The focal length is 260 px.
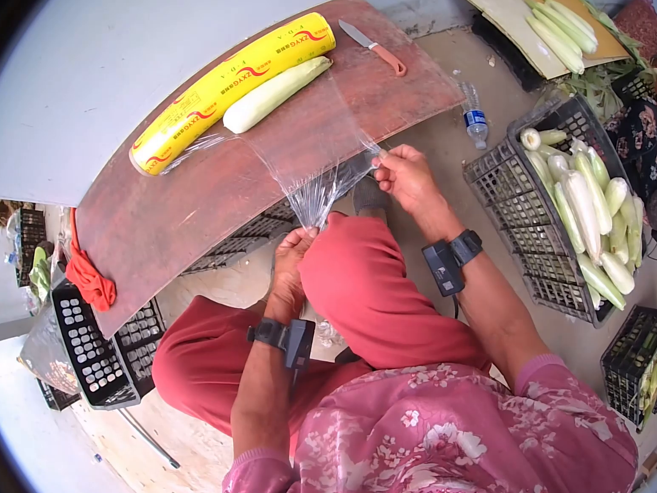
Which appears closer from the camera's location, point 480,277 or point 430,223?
point 480,277

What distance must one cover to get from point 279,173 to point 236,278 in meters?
0.432

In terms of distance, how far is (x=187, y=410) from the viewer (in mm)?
266

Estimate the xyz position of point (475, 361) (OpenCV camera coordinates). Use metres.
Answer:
(0.204, 0.163, 0.298)

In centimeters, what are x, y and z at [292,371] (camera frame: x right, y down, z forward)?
(-5.4, 17.3, 33.3)

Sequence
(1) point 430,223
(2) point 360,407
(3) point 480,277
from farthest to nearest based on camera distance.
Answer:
(1) point 430,223, (3) point 480,277, (2) point 360,407

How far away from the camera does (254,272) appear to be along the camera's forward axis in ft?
2.377

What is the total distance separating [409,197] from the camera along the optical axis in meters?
0.347

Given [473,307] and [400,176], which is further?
[400,176]

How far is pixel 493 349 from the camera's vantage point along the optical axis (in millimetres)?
273

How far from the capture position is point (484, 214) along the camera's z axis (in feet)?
2.056

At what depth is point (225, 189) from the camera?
42.0 cm

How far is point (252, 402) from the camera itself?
283 mm

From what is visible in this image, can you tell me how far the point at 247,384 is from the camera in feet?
0.984

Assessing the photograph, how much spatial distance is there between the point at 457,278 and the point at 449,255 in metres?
0.030

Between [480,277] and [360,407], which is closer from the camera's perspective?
[360,407]

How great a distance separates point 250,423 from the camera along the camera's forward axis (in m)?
0.255

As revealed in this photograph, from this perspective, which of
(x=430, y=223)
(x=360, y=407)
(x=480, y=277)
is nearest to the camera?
(x=360, y=407)

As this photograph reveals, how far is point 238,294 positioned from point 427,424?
662 millimetres

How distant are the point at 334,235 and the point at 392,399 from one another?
0.612 ft

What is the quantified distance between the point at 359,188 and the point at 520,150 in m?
0.394

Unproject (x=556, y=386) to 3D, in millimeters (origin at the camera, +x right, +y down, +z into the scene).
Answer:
(211, 132, 147)

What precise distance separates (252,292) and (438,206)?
0.583 meters
